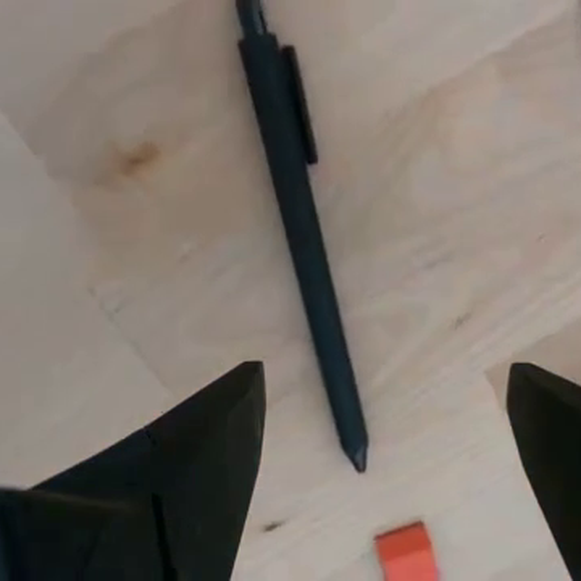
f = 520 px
1. Are the gripper's fingertips right or left of the small red eraser near (404, 554) from this viewpoint?
left
2. hey, in this photo is the small red eraser near (404, 554) on the left or right side of the black pen near (300, 212)?
right
3. To increase the distance from the black pen near (300, 212), which vertical direction in the image should the gripper take?
down
